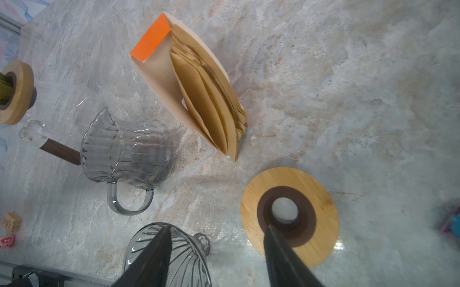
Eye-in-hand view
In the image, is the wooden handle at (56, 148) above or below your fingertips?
In the image, the wooden handle at (56, 148) is above the fingertips.
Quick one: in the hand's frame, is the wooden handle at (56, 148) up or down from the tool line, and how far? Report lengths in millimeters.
The gripper should go 48 millimeters down.
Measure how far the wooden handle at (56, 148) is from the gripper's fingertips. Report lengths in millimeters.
I estimate 340 millimeters.
